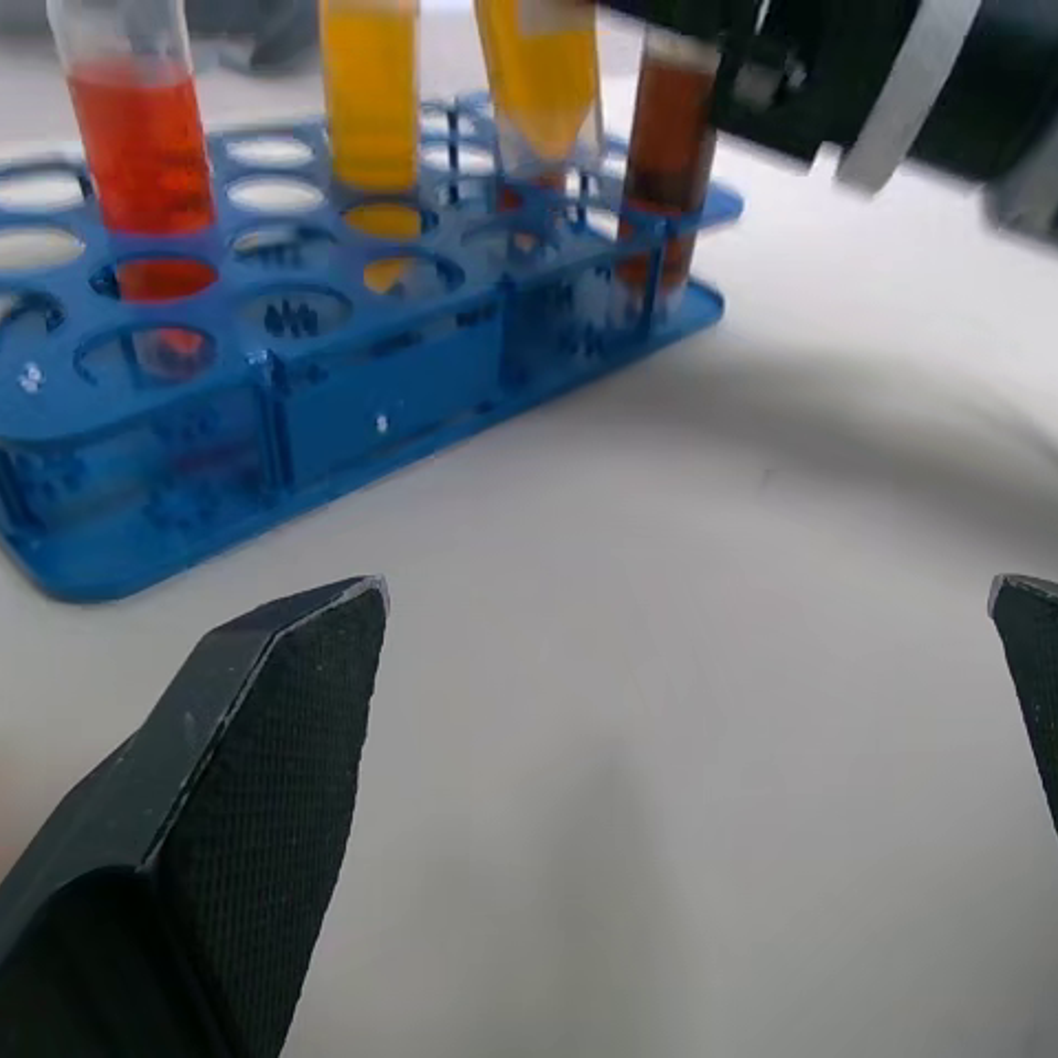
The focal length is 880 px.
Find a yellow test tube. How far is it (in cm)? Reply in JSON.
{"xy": [538, 42], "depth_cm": 21.5}
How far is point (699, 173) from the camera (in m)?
0.283
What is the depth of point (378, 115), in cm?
26.1
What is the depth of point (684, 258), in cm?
30.2
